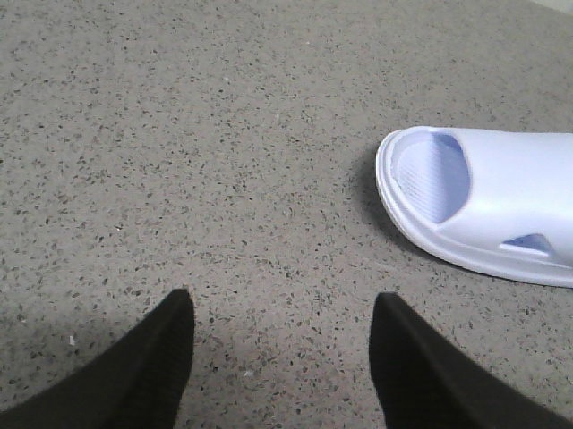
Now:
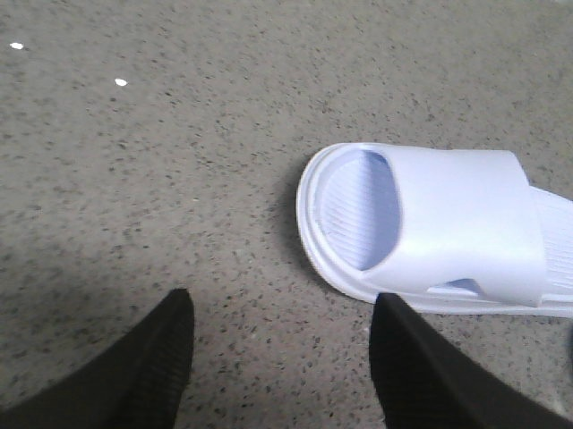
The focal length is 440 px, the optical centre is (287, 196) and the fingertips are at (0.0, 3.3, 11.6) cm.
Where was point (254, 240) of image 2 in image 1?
[338, 203]
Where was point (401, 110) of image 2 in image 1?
[464, 111]
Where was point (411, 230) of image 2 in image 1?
[480, 189]
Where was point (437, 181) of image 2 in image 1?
[503, 153]
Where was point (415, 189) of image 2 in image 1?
[483, 159]
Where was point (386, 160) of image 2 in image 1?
[454, 138]
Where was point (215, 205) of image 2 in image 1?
[303, 173]
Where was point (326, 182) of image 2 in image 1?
[400, 153]
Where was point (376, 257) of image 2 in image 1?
[448, 214]
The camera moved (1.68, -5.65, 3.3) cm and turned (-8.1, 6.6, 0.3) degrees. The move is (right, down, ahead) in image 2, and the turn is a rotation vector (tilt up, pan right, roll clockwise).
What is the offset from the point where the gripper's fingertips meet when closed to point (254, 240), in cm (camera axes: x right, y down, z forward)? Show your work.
Match in image 1: (338, 203)
Lens distortion: small
Corrected for the turn = (338, 203) rotated by (8.1, -6.6, -0.3) degrees = (287, 140)
Parallax in y = 140 − 240 = -100 px
Pixels from centre = 140 − 196 = -56 px
Depth = (focal length × move down − pixels from centre × move ahead) / parallax = (440 × (-5.65) − (-56) × 3.3) / (-100) = (-2486 − (-184.8)) / (-100) = -2301.2 / (-100) = 23.0 cm
Right of the camera = (x − centre x) × depth / focal length = (254 − 287) × 23.0 / 440 = -1.7 cm
Down from the camera = (y − centre y) × depth / focal length = (240 − 196) × 23.0 / 440 = 2.3 cm
From the fingertips = (right, down, depth) − fingertips = (-1.7, 2.3, 23.0) − (0.0, 3.3, 11.6) = (-1.7, -1.0, 11.4) cm
Between the fingers? no
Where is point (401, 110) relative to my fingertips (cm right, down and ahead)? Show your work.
Match in image 1: (464, 111)
Lens distortion: small
Corrected for the turn = (464, 111) rotated by (8.1, -6.6, -0.3) degrees = (412, 48)
Parallax in y = 48 − 110 = -62 px
Pixels from centre = 48 − 196 = -148 px
Depth = (focal length × move down − pixels from centre × move ahead) / parallax = (440 × (-5.65) − (-148) × 3.3) / (-62) = (-2486 − (-488.4)) / (-62) = -1997.6 / (-62) = 32.2 cm
Right of the camera = (x − centre x) × depth / focal length = (401 − 287) × 32.2 / 440 = 8.3 cm
Down from the camera = (y − centre y) × depth / focal length = (110 − 196) × 32.2 / 440 = -6.3 cm
From the fingertips = (right, down, depth) − fingertips = (8.3, -6.3, 32.2) − (0.0, 3.3, 11.6) = (8.3, -9.6, 20.6) cm
Between the fingers? no
